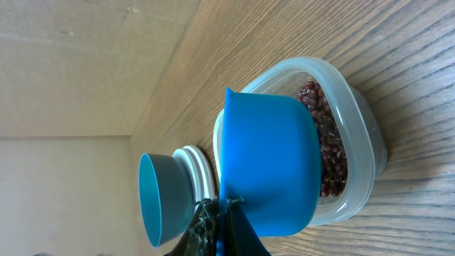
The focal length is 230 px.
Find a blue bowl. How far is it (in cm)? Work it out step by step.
Position in the image: (165, 183)
Edge pixels: (163, 155), (169, 239)
Span in the image = √((169 - 163)² + (239 - 155)²) = 84 px
Physical span ≈ 14.0 cm
Distance from the camera = focal length · physical span / span in the image = 230 · 14.0 / 84 = 38.3 cm
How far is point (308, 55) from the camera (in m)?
0.235
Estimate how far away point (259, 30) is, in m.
0.300
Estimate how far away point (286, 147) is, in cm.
10.0
